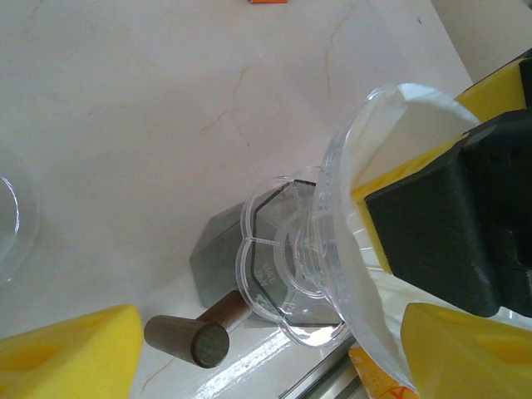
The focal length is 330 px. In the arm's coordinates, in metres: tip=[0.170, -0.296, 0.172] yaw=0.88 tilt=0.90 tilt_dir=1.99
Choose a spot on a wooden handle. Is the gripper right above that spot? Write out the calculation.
Wooden handle: at (198, 341)
Going straight down, the gripper lands at: (195, 317)
Error right in the image ~ -0.002 m
Error up in the image ~ -0.009 m
Image right, in the arm's axes = (cos(yaw), sin(yaw)) = (cos(0.88), sin(0.88)) = (0.637, 0.771)
Image up, in the arm's axes = (-sin(yaw), cos(yaw)) = (-0.771, 0.637)
Move = error right * image right + error up * image up = -0.002 * (0.637, 0.771) + (-0.009) * (-0.771, 0.637) = (0.006, -0.007) m
Target = tip + move = (0.170, -0.296) + (0.006, -0.007) = (0.176, -0.303) m
Distance to move = sqrt(0.006**2 + (-0.007)**2) = 0.009 m
Lined up (within 0.02 m)? 0.009 < 0.02, so yes
